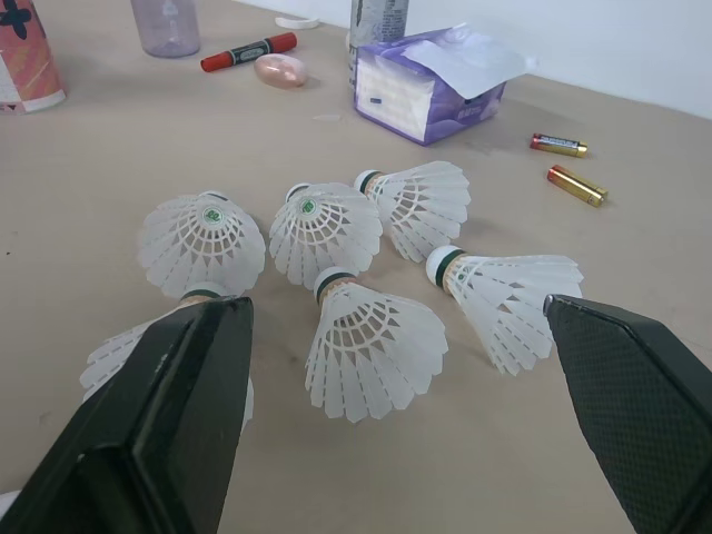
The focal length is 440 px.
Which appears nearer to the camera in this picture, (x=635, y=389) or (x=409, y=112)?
(x=635, y=389)

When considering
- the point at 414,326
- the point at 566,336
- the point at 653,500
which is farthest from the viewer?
the point at 414,326

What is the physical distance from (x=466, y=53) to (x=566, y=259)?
25.7cm

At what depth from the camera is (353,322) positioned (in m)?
0.198

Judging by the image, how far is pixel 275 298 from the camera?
238 millimetres

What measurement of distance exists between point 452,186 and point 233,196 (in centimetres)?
15.0

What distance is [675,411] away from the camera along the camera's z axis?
62mm

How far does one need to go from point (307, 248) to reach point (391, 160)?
155mm

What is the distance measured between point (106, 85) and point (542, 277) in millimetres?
457

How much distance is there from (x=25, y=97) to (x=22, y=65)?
0.027 metres

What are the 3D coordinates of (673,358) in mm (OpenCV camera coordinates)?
(49, 14, 67)

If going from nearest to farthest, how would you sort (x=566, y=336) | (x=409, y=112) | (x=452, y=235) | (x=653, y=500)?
1. (x=653, y=500)
2. (x=566, y=336)
3. (x=452, y=235)
4. (x=409, y=112)

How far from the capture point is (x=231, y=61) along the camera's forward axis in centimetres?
49.6

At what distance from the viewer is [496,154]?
1.241 feet

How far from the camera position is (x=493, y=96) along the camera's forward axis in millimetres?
415

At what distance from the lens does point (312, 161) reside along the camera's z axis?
35.0 cm

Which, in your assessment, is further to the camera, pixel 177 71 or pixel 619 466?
pixel 177 71

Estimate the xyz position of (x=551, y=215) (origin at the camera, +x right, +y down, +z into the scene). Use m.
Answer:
(0.138, -0.038, 0.311)

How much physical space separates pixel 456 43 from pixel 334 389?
1.139ft

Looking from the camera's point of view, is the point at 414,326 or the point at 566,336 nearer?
the point at 566,336

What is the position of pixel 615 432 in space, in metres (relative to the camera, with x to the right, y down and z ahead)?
(0.045, 0.029, 0.075)

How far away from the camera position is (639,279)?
0.861ft

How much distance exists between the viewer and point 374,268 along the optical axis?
26.0 centimetres
